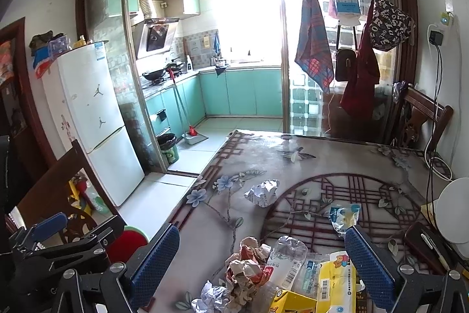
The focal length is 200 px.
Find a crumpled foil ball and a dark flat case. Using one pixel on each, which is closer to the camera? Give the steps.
Crumpled foil ball: pixel (263, 193), depth ≈ 45.2 cm
Dark flat case: pixel (421, 244), depth ≈ 31.0 cm
Compare the depths: 31.0 < 45.2
Closer: dark flat case
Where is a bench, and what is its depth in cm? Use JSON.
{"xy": [226, 224], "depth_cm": 43.6}
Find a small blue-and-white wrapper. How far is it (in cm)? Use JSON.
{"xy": [343, 212], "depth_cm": 42.1}
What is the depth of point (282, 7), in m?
0.838
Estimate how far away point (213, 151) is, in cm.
216.0
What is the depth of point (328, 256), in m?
0.331
